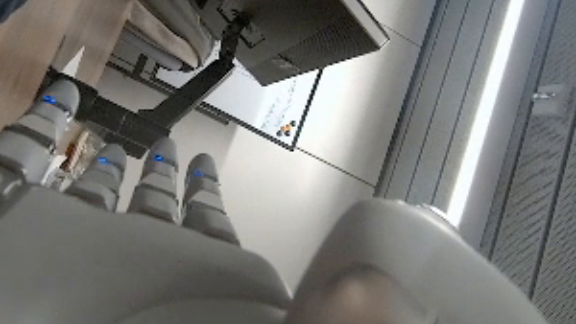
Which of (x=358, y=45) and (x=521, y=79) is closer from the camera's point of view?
(x=358, y=45)

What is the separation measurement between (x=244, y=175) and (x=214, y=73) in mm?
1513

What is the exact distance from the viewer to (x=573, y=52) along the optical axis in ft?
6.191

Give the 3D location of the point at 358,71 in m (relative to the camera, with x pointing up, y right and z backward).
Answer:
(0.513, 0.405, -2.605)

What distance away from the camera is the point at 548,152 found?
182.7cm

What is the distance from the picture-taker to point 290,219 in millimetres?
2462

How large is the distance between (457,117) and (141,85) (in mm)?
1625

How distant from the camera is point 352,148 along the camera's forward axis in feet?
8.532

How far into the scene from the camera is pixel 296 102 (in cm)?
215.9

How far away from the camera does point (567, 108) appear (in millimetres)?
1819

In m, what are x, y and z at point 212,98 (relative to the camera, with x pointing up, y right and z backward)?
(0.282, -0.370, -1.975)

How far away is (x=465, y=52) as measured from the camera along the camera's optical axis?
2.453 metres

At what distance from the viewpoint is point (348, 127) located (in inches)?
101.91

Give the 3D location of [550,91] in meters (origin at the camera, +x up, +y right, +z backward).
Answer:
(0.287, 1.067, -1.913)

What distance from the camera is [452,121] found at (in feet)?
7.731

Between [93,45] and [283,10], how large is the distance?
0.386 m

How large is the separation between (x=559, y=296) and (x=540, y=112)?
689 millimetres

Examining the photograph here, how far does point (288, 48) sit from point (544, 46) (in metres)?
1.612

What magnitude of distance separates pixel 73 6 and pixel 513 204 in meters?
1.850
